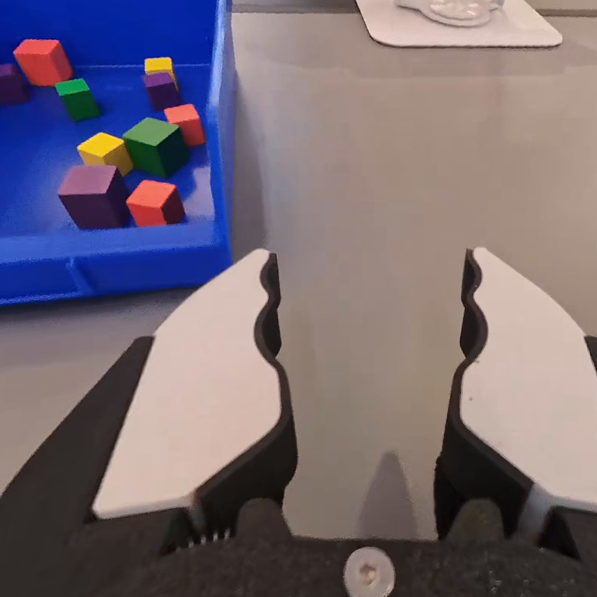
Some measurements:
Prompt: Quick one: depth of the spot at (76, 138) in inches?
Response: 13.3

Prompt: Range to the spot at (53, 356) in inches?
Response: 9.0

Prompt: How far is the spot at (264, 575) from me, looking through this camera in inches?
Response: 2.0

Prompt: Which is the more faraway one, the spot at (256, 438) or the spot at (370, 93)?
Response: spot at (370, 93)

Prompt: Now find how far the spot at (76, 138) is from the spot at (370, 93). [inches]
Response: 9.3

